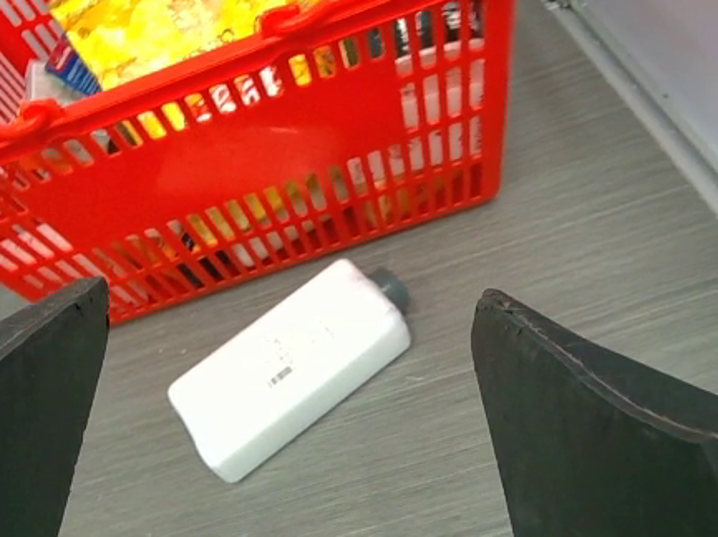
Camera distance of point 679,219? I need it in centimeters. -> 48.8cm
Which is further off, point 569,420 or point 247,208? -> point 247,208
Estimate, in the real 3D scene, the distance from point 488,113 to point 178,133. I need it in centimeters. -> 20.7cm
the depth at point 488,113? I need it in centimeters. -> 44.2cm
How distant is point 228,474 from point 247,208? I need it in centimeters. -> 18.2cm
